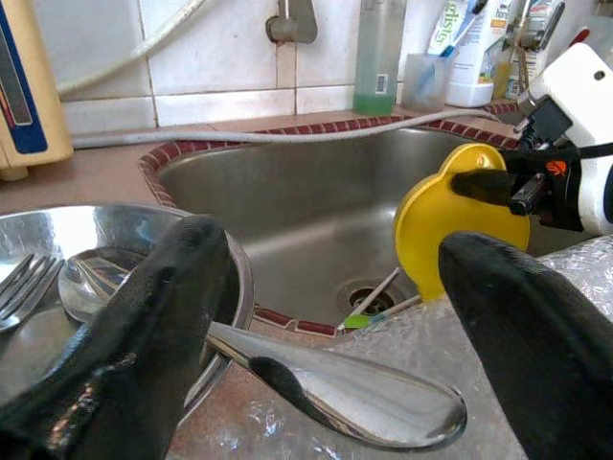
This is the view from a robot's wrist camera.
The z-distance from the camera to pixel (412, 404) is 4 in.
The z-distance from the camera to pixel (13, 293) is 7 in.
The z-distance from the camera to pixel (465, 32) is 21 in.
The z-distance from the camera to pixel (388, 301) is 18 in.
The z-distance from the camera to pixel (395, 165) is 22 in.
The z-distance from the camera to pixel (325, 188) is 20 in.
Measured point to point, pixel (465, 32) and pixel (325, 188) are 12 in apart.
The segment joining pixel (276, 66) and pixel (412, 404) has a length of 20 in.
